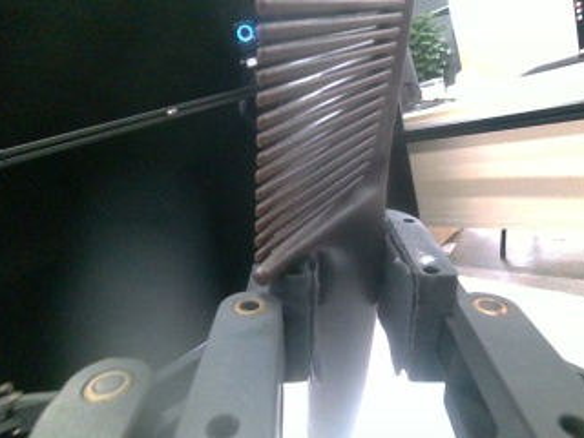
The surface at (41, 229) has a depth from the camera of 111 cm.
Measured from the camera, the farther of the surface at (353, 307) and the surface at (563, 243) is the surface at (563, 243).
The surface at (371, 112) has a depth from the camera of 7 cm.
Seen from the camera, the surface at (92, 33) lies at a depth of 113 cm.
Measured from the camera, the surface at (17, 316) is 110 cm away.
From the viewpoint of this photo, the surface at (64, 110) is 111 cm away.
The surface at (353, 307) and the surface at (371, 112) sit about 4 cm from each other.
